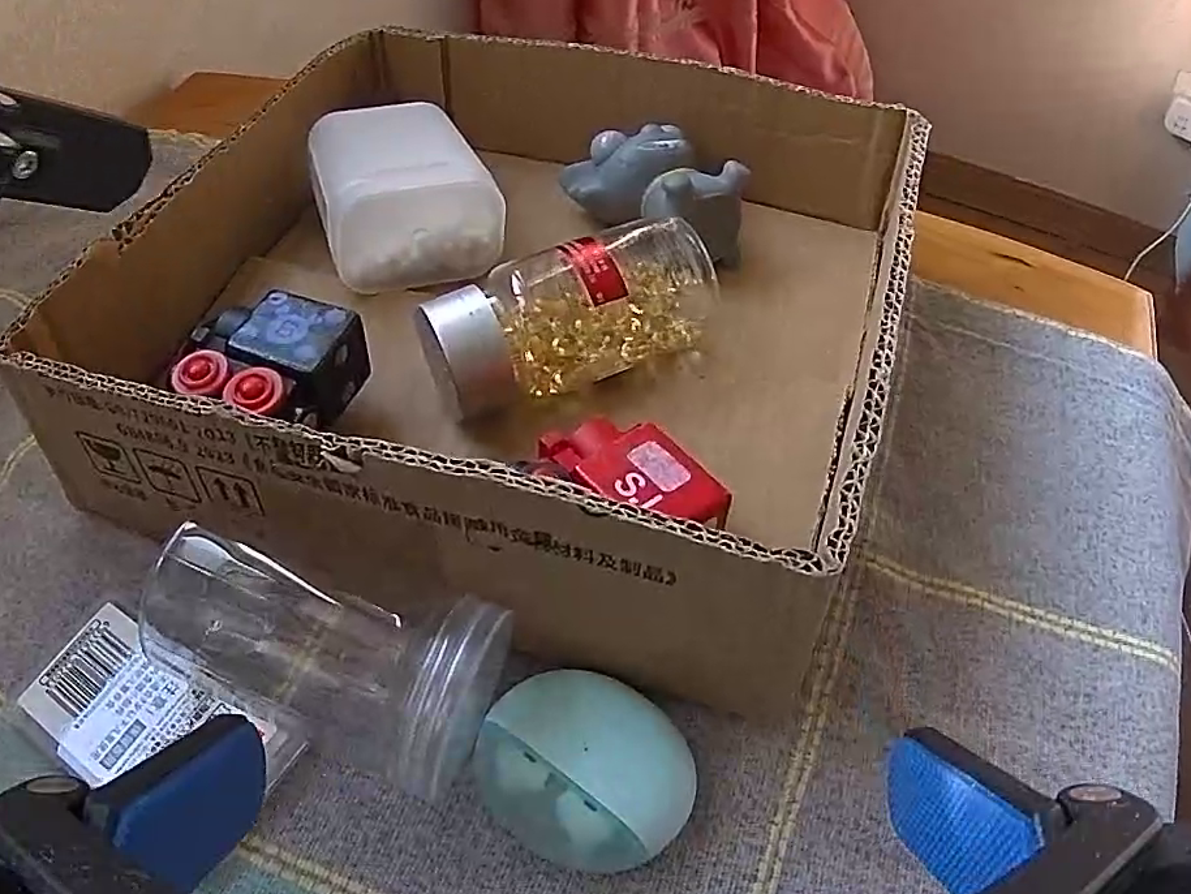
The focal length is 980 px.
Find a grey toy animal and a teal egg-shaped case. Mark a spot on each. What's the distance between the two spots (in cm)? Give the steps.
Grey toy animal: pixel (669, 189), depth ≈ 34.3 cm
Teal egg-shaped case: pixel (588, 773), depth ≈ 23.8 cm
Gap across the image ≈ 18.6 cm
Depth gap = 34.3 - 23.8 = 10.5 cm
Distance = √(gap across the image² + depth gap²) = √(18.6² + 10.5²) = 21.4 cm
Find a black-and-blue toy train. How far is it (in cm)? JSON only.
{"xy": [282, 356], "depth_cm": 28.0}
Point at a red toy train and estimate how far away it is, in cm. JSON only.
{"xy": [646, 473], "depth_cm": 27.0}
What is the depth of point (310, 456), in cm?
23.4
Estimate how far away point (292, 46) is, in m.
0.641
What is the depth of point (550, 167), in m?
0.425
